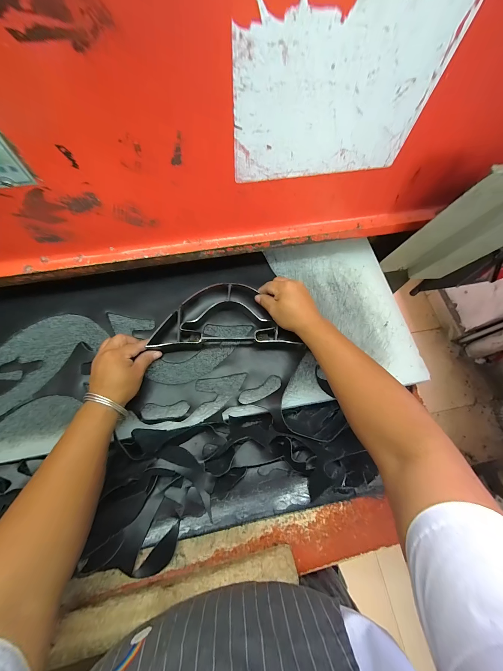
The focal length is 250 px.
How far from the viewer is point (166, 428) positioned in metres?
0.389

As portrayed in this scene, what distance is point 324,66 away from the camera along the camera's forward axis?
26.1cm

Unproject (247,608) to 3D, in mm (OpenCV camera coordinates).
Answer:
(-4, 232, 211)

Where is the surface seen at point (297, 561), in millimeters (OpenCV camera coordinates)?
(65, 318, 350)

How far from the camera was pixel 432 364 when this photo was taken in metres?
1.606

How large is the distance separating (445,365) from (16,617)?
6.489 feet

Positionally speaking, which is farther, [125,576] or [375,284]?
[375,284]

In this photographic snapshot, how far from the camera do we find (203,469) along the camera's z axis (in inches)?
15.47

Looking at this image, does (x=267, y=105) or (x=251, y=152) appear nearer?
(x=267, y=105)

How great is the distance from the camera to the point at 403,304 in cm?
166.2

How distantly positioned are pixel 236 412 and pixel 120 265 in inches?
12.61

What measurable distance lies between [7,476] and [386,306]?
689 mm

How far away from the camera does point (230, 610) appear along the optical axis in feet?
0.685

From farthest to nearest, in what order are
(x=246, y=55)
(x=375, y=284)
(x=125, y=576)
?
1. (x=375, y=284)
2. (x=125, y=576)
3. (x=246, y=55)

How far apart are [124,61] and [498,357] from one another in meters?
2.092

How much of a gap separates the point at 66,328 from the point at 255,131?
42.7 cm

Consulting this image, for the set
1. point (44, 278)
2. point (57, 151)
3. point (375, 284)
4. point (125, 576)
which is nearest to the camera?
point (57, 151)

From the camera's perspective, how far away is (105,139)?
279 mm

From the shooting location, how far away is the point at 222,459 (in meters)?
0.407

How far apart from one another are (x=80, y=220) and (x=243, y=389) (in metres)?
0.351

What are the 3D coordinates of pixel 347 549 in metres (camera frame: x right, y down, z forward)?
(0.137, 0.305, 0.354)

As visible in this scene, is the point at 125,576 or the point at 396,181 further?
the point at 396,181

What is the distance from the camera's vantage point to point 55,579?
0.244 metres
